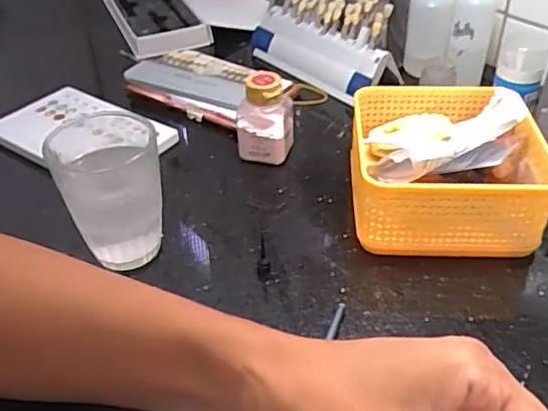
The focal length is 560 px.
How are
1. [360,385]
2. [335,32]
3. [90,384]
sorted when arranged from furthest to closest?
1. [335,32]
2. [90,384]
3. [360,385]

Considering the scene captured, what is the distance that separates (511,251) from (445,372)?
0.683ft

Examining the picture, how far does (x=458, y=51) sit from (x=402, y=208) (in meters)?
0.251

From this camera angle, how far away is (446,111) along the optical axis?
0.462 metres

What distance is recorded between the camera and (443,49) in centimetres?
60.0

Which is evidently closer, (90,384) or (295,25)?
(90,384)

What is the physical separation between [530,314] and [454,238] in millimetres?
68

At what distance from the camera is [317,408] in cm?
20.8

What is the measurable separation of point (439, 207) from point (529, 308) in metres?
0.086

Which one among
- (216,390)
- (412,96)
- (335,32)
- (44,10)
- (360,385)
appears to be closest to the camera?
(360,385)

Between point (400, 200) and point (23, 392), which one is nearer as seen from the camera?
point (23, 392)

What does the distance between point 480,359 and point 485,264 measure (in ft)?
0.633

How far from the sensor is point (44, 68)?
3.675 ft

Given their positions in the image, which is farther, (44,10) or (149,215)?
(44,10)

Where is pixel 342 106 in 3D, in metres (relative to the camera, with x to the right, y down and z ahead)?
(0.070, -0.101, 0.573)

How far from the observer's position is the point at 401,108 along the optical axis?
46.5 centimetres

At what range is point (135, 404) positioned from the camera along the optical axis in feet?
0.887

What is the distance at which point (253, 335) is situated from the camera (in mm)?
241

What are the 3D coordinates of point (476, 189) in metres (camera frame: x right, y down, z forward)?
(0.129, -0.010, 0.354)

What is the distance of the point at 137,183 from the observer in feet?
1.189

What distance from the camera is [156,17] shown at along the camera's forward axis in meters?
0.687

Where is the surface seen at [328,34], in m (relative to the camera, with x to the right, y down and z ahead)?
(0.057, -0.179, 0.582)

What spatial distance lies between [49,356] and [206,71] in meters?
0.376
